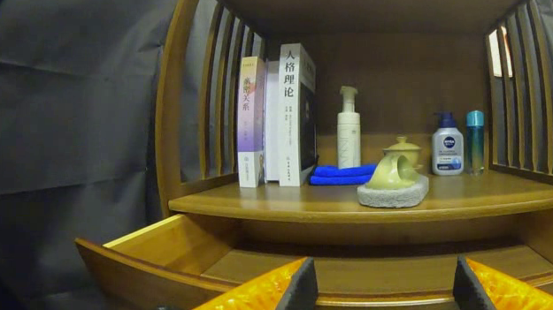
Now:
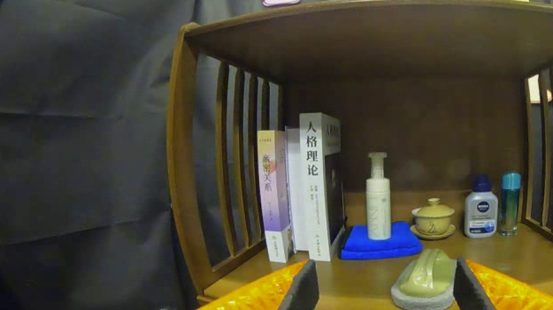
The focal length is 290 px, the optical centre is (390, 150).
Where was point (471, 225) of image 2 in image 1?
[438, 161]
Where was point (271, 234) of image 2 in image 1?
[243, 155]
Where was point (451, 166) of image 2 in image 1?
[420, 112]
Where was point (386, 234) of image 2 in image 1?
[355, 164]
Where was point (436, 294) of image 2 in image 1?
[403, 187]
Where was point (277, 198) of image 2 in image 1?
[253, 119]
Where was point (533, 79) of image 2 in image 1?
[492, 35]
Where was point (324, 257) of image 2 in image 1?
[294, 182]
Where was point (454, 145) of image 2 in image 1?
[421, 92]
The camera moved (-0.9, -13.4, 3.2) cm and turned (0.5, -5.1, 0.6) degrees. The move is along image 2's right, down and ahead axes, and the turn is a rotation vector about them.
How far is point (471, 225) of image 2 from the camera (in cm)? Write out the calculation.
Same point in image 1: (438, 161)
Lens distortion: too large to triangulate
Depth by eye ~ 51.9 cm
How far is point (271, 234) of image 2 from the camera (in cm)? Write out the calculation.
Same point in image 1: (243, 155)
Lens distortion: too large to triangulate
Depth by eye ~ 40.7 cm
